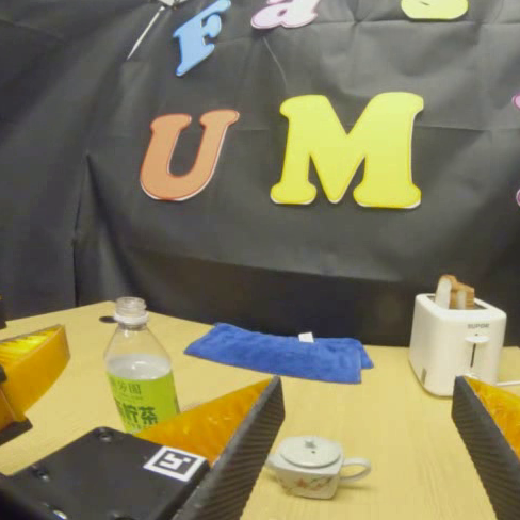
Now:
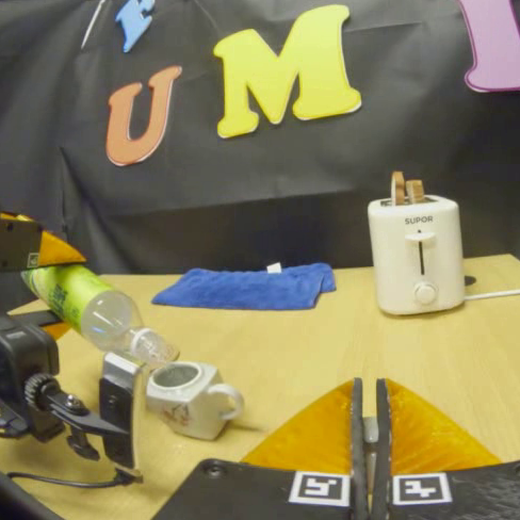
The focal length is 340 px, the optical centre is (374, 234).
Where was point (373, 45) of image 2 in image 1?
[440, 145]
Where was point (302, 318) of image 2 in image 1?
[353, 392]
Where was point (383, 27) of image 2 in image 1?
[451, 128]
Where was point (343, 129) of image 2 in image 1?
[399, 222]
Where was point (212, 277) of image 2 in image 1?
[246, 336]
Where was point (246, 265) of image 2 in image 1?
[277, 329]
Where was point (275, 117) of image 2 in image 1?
[334, 196]
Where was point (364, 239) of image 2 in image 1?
[403, 325]
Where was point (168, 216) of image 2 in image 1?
[201, 265]
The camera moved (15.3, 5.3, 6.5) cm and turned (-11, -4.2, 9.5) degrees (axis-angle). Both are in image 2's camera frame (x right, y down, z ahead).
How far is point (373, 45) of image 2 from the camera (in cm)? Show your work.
Match in image 1: (440, 145)
Lens distortion: too large to triangulate
Depth ≈ 60.4 cm
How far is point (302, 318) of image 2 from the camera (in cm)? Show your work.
Match in image 1: (353, 392)
Lens distortion: too large to triangulate
Depth ≈ 48.2 cm
